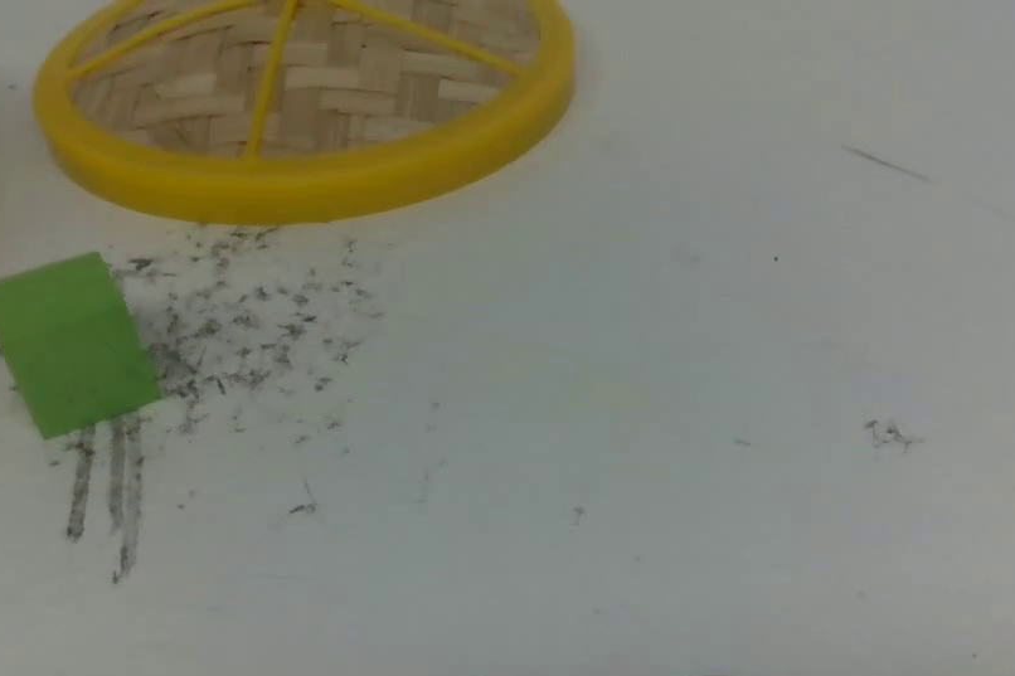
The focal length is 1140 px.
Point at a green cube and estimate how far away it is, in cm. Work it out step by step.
Pixel: (56, 306)
Opposite edges: (40, 268), (102, 419)
Apparent size = √((102 - 40)² + (419 - 268)²) = 163 px
Real size ≈ 4.3 cm
Depth = focal length × real size / apparent size = 1140 × 4.3 / 163 = 30.1 cm
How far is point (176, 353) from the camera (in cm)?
33.9
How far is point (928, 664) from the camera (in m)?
0.25
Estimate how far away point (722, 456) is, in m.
0.30
